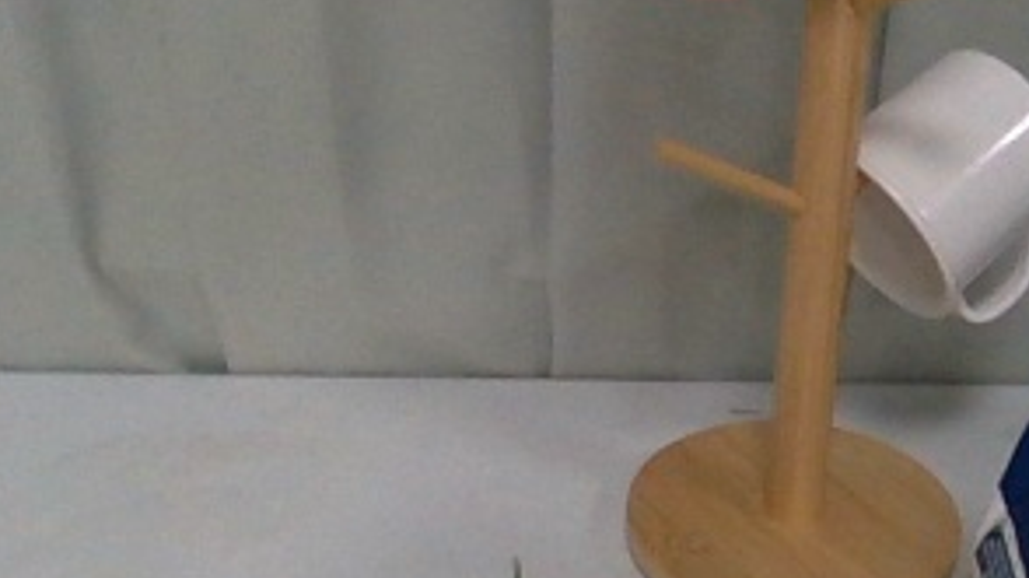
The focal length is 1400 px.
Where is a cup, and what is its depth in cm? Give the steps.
Pixel: (967, 155)
Edge pixels: (909, 311), (999, 60)
Apparent span = √((999 - 909)² + (311 - 60)²) = 267 px
Actual span ≈ 9.1 cm
Depth = focal length · actual span / apparent span = 1400 · 9.1 / 267 = 47.7 cm
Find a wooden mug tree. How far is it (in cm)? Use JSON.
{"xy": [789, 523], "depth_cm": 51.7}
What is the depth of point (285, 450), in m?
0.582
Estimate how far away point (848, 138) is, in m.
0.439
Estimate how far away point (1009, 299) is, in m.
0.508
